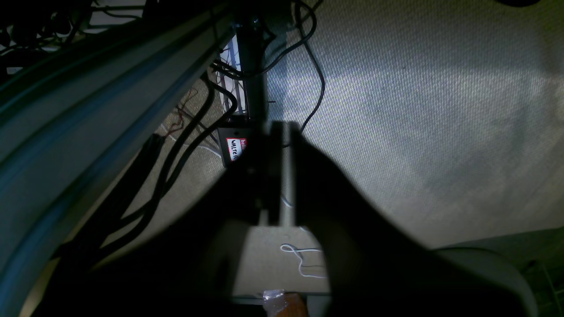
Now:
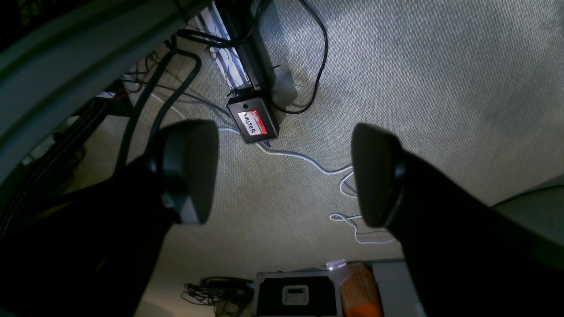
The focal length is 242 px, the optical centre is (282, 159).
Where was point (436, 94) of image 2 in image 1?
[397, 158]
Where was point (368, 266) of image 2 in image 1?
[303, 298]
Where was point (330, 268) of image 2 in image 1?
[266, 297]
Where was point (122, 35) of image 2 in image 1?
[179, 67]
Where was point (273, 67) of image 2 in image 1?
[268, 101]
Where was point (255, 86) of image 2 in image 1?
[251, 117]
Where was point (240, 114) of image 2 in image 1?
[229, 139]
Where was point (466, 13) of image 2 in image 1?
[432, 102]
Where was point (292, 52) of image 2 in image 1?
[289, 93]
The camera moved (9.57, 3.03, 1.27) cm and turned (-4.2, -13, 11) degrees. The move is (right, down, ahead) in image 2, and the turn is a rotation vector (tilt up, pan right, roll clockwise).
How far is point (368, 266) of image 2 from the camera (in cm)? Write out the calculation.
In image 1: (303, 298)
Lens distortion: small
Corrected for the turn = (303, 298) rotated by (4.2, 13, -11) degrees = (384, 271)
Parallax in x = 384 − 368 = 16 px
Pixels from centre = 384 − 282 = 102 px
Depth = (focal length × move right − pixels from centre × move ahead) ÷ parallax = (242 × 9.57 − 102 × 1.27) ÷ 16 = (2315.94 − 129.54) ÷ 16 = 2186.4 ÷ 16 = 136.7 cm
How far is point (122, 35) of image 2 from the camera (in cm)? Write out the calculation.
In image 1: (179, 67)
Lens distortion: small
Corrected for the turn = (179, 67) rotated by (4.2, 13, -11) degrees = (221, 69)
Parallax in x = 221 − 122 = 99 px
Pixels from centre = 221 − 282 = -61 px
Depth = (focal length × move right − pixels from centre × move ahead) ÷ parallax = (242 × 9.57 − (-61) × 1.27) ÷ 99 = (2315.94 − (-77.47)) ÷ 99 = 2393.41 ÷ 99 = 24.2 cm
